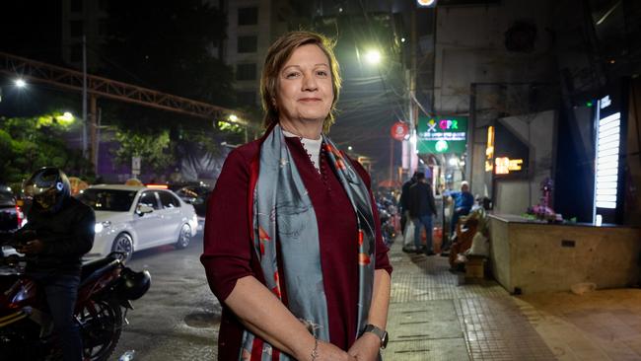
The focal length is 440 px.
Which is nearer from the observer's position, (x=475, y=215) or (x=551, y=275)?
(x=551, y=275)

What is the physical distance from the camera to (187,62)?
1141 inches

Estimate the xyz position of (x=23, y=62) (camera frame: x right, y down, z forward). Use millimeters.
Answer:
(-12008, -4759, 17656)

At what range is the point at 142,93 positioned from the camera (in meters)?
24.0

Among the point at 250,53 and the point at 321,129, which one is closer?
the point at 321,129

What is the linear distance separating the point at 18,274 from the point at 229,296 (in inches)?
122

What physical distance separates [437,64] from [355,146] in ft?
91.8

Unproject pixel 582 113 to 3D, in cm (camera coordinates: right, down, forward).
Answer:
(648, -165, 1082)

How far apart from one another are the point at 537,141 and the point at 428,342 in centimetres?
1172

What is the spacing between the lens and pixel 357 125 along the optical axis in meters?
35.7

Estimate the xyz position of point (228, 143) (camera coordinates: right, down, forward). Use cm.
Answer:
(-657, -263, 3114)

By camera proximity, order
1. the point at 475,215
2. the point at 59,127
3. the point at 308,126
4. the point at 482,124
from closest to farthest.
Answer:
1. the point at 308,126
2. the point at 475,215
3. the point at 482,124
4. the point at 59,127

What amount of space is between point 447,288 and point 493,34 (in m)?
16.1

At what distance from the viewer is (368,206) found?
1609mm

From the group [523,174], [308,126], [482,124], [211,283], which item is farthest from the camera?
[482,124]

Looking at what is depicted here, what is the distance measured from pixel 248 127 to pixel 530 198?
20.2 m

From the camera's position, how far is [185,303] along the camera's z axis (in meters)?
6.46

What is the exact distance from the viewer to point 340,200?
1.50 meters

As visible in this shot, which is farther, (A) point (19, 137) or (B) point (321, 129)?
(A) point (19, 137)

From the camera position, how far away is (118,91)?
874 inches

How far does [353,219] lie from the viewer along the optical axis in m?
1.49

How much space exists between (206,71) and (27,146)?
14253 millimetres

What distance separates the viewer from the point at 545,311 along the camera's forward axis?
521 centimetres
